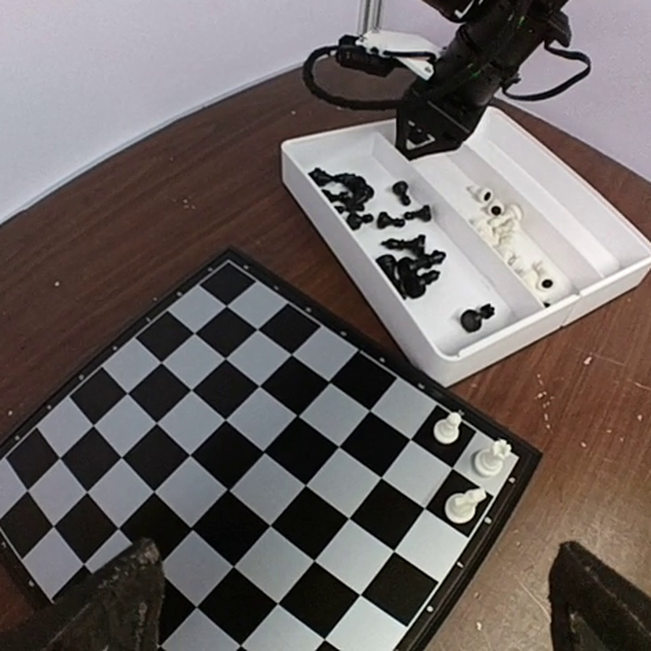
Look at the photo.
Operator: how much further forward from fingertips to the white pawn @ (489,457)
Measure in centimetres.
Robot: That'd be 14.9 centimetres.
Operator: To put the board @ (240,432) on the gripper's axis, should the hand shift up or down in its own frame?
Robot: It's down.
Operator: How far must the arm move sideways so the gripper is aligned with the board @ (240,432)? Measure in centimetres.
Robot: Approximately 7.1 centimetres left.
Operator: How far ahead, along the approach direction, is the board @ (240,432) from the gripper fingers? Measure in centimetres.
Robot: 16.1 centimetres.
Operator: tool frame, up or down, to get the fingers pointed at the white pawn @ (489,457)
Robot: Move down.
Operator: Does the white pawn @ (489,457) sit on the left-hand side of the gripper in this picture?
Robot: no
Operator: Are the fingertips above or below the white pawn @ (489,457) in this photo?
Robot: The fingertips appear below the white pawn @ (489,457) in the photo.
